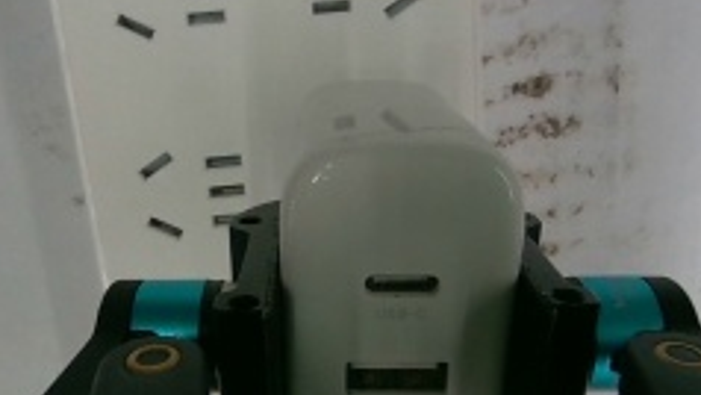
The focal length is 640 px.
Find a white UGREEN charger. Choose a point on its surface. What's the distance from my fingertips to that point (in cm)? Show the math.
Where the fingertips would meet: pixel (361, 257), depth ≈ 11.2 cm
White UGREEN charger: pixel (402, 198), depth ≈ 7.7 cm
Forward = object depth − fingertip depth = 7.7 − 11.2 = -3.5 cm
Right of the fingertips ≈ 0.2 cm
Down from the fingertips ≈ -0.9 cm
Straight-line distance = √(forward² + right² + down²) = √((-3.5)² + 0.2² + (-0.9)²) = 3.6 cm
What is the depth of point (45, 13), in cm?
15.3
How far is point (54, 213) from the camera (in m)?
0.17
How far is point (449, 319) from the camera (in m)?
0.08
